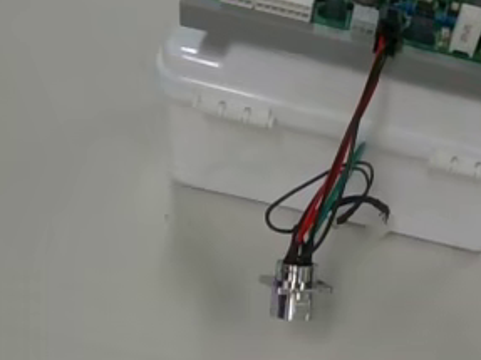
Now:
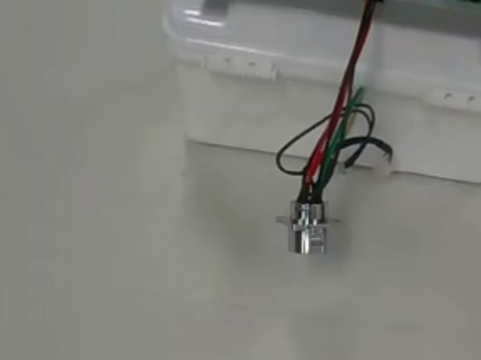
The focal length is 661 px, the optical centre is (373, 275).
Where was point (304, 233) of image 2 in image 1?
[289, 298]
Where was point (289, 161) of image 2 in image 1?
[279, 217]
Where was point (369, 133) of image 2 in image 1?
[366, 191]
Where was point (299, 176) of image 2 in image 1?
[288, 234]
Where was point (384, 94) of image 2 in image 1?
[386, 152]
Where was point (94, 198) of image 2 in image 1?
[64, 237]
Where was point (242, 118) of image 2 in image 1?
[232, 164]
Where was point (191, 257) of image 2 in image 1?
[164, 310]
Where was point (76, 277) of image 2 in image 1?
[34, 324]
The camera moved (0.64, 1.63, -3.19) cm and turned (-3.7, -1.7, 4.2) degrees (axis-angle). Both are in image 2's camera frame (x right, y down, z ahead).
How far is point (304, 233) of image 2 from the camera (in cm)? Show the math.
Match in image 1: (289, 298)
Lens distortion: small
Without the rotation = (289, 298) rotated by (3.7, 1.7, -4.2) degrees = (309, 261)
Parallax in y = 261 - 233 = 28 px
Pixels from centre = 261 - 275 = -14 px
Depth = (focal length * move down - pixels from centre * move ahead) / parallax = (661 * 1.63 - (-14) * (-3.19)) / 28 = (1077.43 - 44.66) / 28 = 1032.77 / 28 = 36.9 cm
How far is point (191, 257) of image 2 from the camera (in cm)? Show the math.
Match in image 1: (164, 310)
Lens distortion: small
Without the rotation = (164, 310) rotated by (3.7, 1.7, -4.2) degrees = (187, 282)
Parallax in y = 282 - 257 = 25 px
Pixels from centre = 282 - 275 = 7 px
Depth = (focal length * move down - pixels from centre * move ahead) / parallax = (661 * 1.63 - 7 * (-3.19)) / 25 = (1077.43 - (-22.33)) / 25 = 1099.76 / 25 = 44.0 cm
